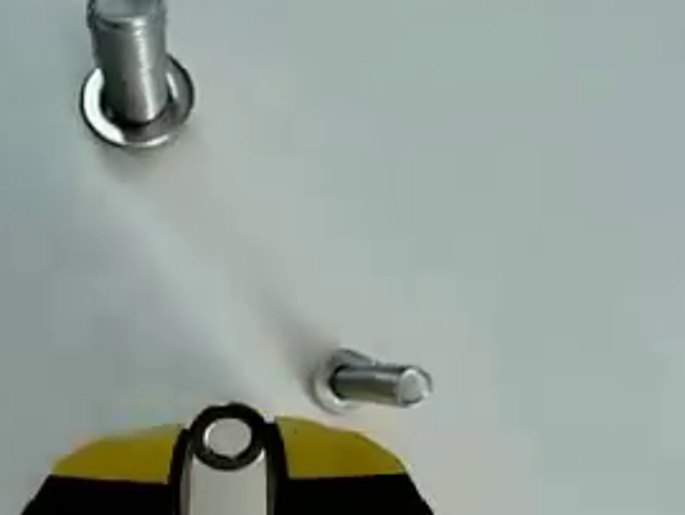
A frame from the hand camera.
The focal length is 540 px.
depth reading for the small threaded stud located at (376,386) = 13.2 cm
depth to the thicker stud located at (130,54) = 12.1 cm
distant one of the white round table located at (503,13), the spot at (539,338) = The white round table located at (503,13)
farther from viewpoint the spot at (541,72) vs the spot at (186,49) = The spot at (541,72)
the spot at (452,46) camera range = 21.0 cm
